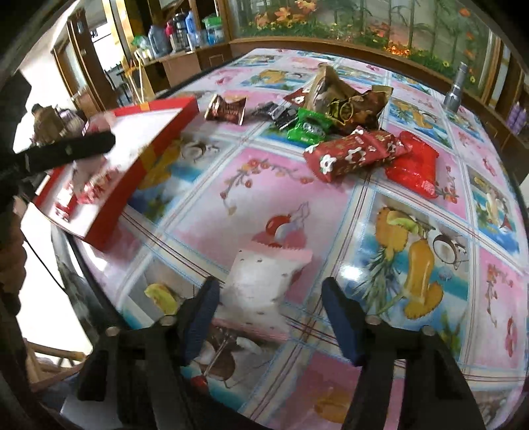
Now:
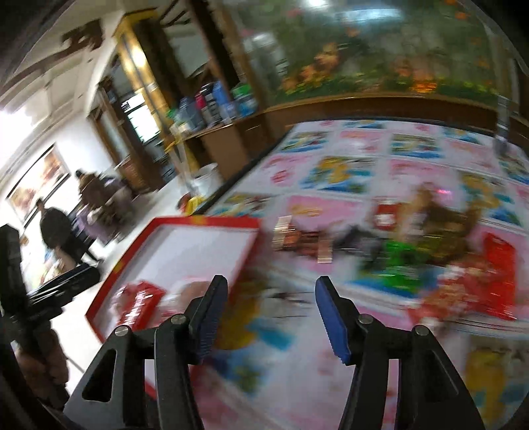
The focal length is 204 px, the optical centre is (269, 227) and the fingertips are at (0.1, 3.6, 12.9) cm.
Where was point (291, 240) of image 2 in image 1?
[218, 110]
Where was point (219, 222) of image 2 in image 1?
[160, 106]
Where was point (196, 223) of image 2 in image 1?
[141, 110]
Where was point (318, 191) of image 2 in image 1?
[252, 87]
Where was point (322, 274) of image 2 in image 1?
[237, 131]
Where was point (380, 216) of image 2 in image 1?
[299, 97]
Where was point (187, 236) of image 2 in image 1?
[132, 121]
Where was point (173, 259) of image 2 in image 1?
[118, 137]
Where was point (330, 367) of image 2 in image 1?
[227, 191]
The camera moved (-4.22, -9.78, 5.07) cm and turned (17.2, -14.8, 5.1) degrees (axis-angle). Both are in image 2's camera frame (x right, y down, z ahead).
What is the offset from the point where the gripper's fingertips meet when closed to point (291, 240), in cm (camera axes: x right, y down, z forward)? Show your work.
Same point in image 1: (218, 110)
Lens distortion: too large to triangulate
Estimated depth ≈ 25.6 cm
Right of the camera = (x - centre x) * depth / focal length = (291 - 269) * 25.6 / 204 = 2.8 cm
Down from the camera = (y - centre y) * depth / focal length = (240 - 227) * 25.6 / 204 = 1.6 cm
Offset = (right, down, depth) - fingertips = (2.8, 1.6, 25.6) - (0.1, 3.6, 12.9) = (2.7, -2.0, 12.7) cm
Between the fingers? no
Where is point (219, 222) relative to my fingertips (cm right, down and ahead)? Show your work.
Same point in image 1: (160, 106)
Lens distortion: too large to triangulate
Estimated depth ≈ 32.3 cm
Right of the camera ≈ -8.1 cm
Down from the camera ≈ -0.9 cm
Offset = (right, down, depth) - fingertips = (-8.1, -0.9, 32.3) - (0.1, 3.6, 12.9) = (-8.2, -4.5, 19.4) cm
Between the fingers? no
